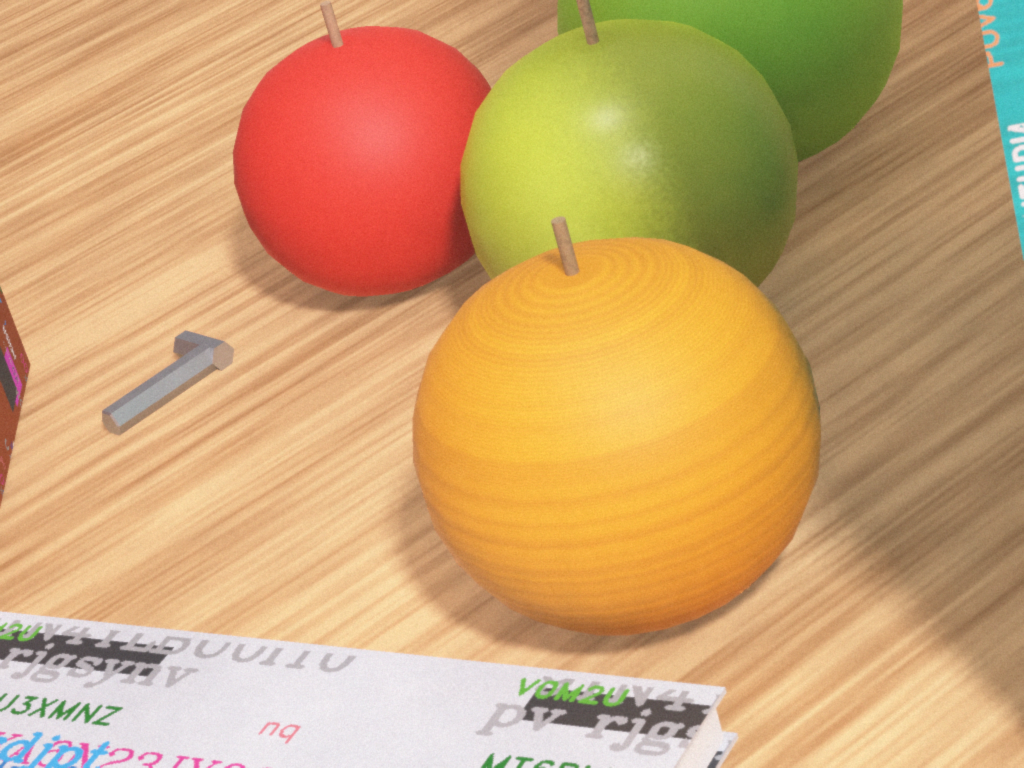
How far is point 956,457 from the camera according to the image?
0.52 meters

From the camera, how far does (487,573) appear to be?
1.565 ft

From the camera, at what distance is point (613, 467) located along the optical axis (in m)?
0.46

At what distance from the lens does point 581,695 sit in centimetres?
46.6

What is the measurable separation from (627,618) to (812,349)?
11.2cm

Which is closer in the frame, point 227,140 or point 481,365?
point 481,365

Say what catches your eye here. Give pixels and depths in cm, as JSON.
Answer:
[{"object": "hex key", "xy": [169, 380], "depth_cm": 61.5}]

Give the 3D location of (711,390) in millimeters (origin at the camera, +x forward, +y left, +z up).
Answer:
(460, -33, -1)

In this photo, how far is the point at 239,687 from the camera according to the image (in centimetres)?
49.3

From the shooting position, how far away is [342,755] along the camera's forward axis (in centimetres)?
46.8

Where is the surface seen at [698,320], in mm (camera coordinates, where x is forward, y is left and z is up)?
(465, -31, 11)

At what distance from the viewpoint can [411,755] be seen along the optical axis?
1.520 ft

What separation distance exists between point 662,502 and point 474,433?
34 millimetres

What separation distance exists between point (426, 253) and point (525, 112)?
0.210 feet

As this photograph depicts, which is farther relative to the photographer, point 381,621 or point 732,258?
point 732,258

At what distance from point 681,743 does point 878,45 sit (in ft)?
0.71

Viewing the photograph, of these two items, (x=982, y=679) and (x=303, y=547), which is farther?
(x=303, y=547)

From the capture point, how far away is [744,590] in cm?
49.9
